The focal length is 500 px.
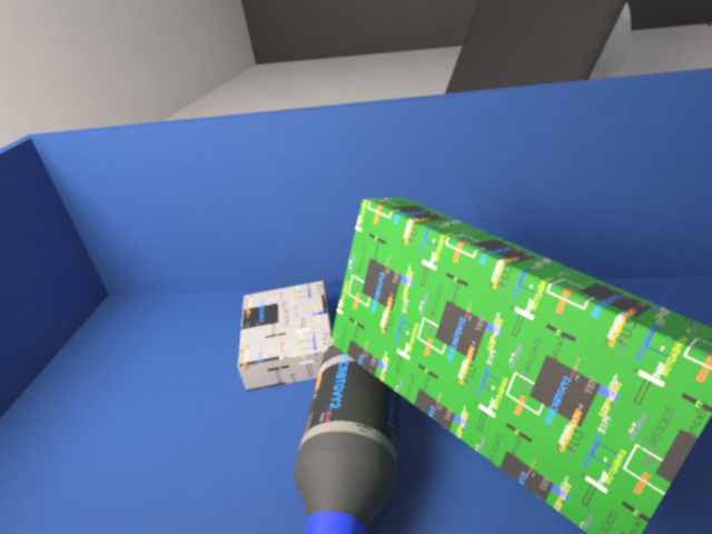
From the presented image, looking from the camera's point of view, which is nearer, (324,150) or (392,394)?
(392,394)

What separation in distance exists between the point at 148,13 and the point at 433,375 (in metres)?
1.077

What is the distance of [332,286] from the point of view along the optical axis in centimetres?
47.3

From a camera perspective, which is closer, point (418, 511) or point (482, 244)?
point (482, 244)

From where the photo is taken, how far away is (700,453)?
0.288 meters

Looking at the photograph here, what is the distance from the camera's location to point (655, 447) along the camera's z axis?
0.621ft

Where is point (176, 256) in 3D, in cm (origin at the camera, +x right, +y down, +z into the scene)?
(-17.1, -1.0, 47.7)

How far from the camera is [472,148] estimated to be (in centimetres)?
38.2

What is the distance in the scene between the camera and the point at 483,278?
23.1 cm

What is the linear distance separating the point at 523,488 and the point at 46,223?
1.410 ft

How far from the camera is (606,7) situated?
1.821 ft

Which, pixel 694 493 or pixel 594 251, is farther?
pixel 594 251

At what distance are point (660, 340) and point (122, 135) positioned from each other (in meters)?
0.404

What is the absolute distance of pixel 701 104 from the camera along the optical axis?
0.344 metres

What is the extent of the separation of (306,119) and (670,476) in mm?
317

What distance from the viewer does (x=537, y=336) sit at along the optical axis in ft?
0.708

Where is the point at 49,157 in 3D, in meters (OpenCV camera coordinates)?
(-0.265, -0.095, 0.433)
